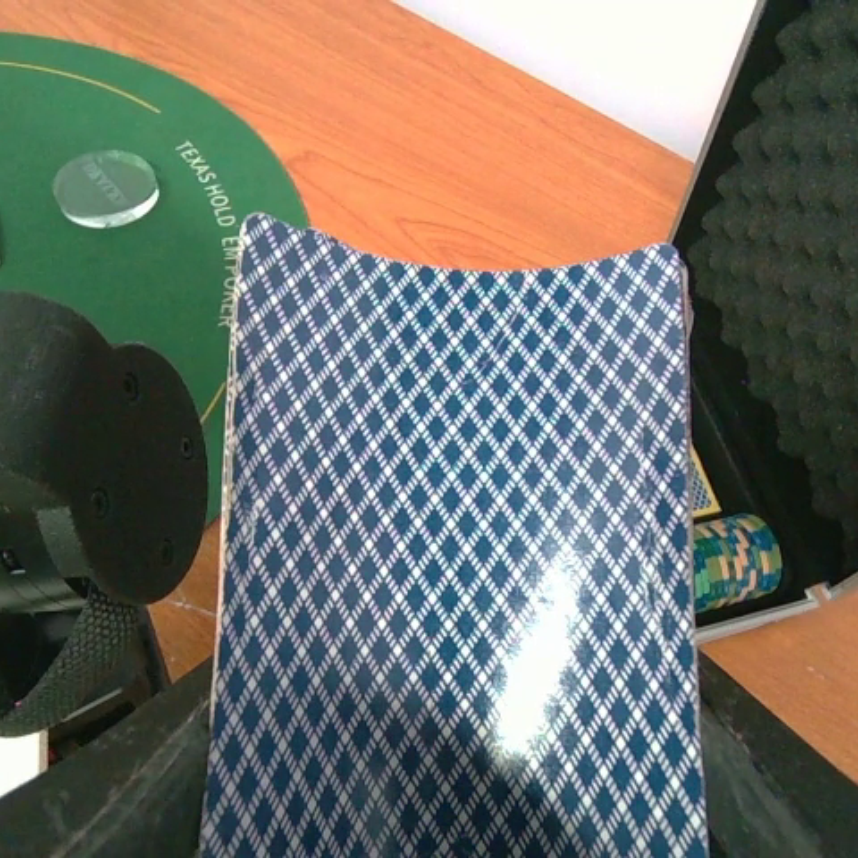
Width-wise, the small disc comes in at 6.2 centimeters.
